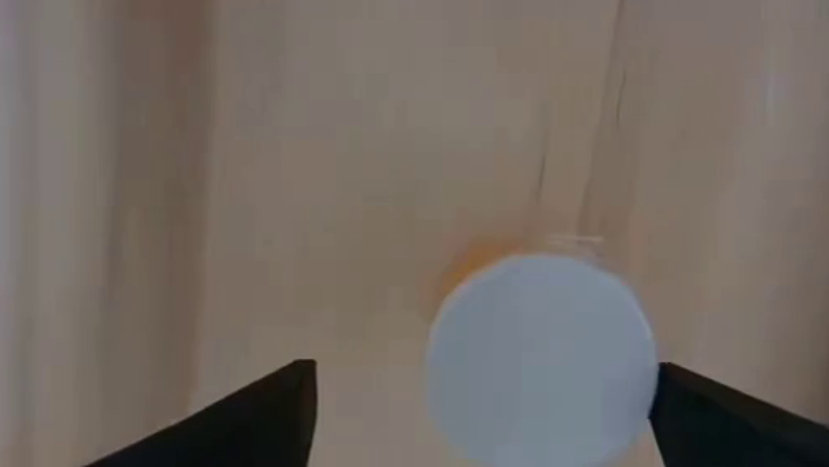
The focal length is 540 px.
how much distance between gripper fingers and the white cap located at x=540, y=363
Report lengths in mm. 14 mm.
